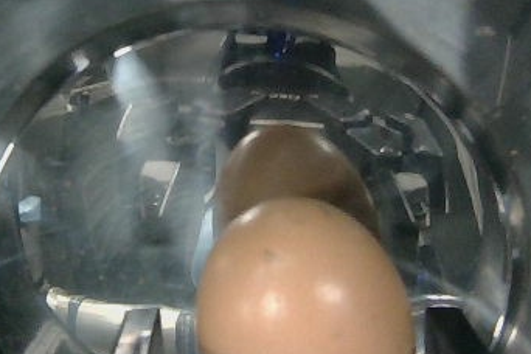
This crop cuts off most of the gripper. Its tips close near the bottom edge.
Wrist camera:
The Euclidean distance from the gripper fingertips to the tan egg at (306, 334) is 5.1 centimeters.
